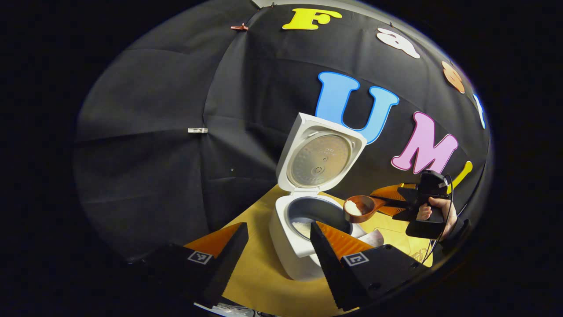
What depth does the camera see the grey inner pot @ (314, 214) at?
45.5 cm
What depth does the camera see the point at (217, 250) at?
8.0 cm
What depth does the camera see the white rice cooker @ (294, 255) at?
23.1 cm
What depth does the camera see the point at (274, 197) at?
62.5 cm
